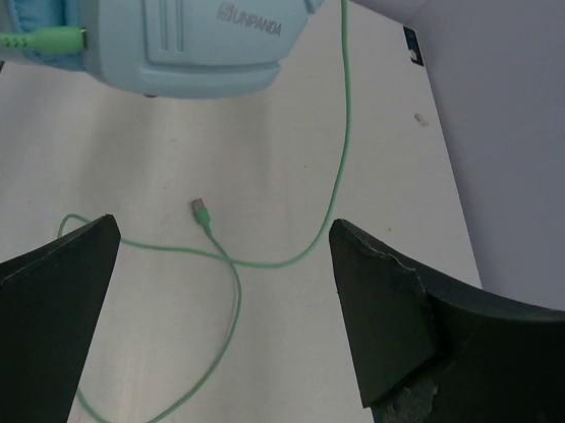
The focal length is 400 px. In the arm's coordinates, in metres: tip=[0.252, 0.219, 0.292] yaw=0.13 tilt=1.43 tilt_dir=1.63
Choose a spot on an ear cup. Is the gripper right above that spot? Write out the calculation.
Ear cup: at (188, 6)
Spot straight below the gripper: (103, 337)
Error right in the picture ≈ -0.029 m (measured parallel to the ground, though from here the point appears right of the landing spot)
Error up in the picture ≈ 0.078 m
Picture right, in the arm's axes = (cos(yaw), sin(yaw)) = (cos(0.13), sin(0.13)) = (0.992, 0.130)
Picture up, in the arm's axes = (-sin(yaw), cos(yaw)) = (-0.130, 0.992)
Move = error right × picture right + error up × picture up = -0.029 × (0.992, 0.130) + 0.078 × (-0.130, 0.992) = (-0.039, 0.074) m
Target = tip + move = (0.252, 0.219) + (-0.039, 0.074) = (0.213, 0.293) m
Length of the move = √((-0.039)² + 0.074²) = 0.084 m
Lined up (within 0.02 m)? 0.084 ≥ 0.02, so no
